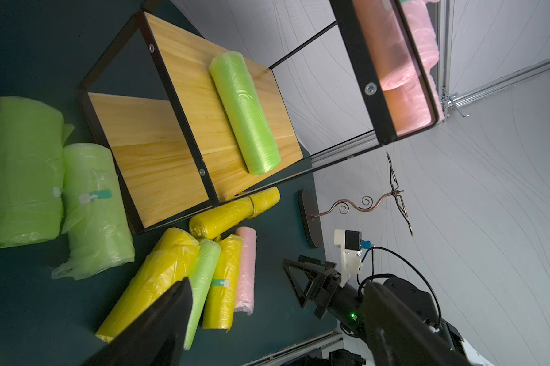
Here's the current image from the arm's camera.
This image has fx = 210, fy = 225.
With the gripper held still, would the outer pink roll located at 245,302 need to move right to line up with it?
Answer:
Yes.
How must the yellow roll located at 219,309 translate in the camera frame (left/right, up/down, forward/back) to arrive where the lime green roll located at 235,87 is? Report lengths in centimeters.
Answer:
Right 4.4 centimetres, up 30.0 centimetres and back 8.4 centimetres.
Judging by the image, which way, down or up, should the lime green roll located at 235,87 go to reach the outer pink roll located at 245,302?
Answer:
Down.
Compared with the outer pink roll located at 245,302, is the lime green roll located at 235,87 closer to the camera or farther from it?
Answer:
Closer.
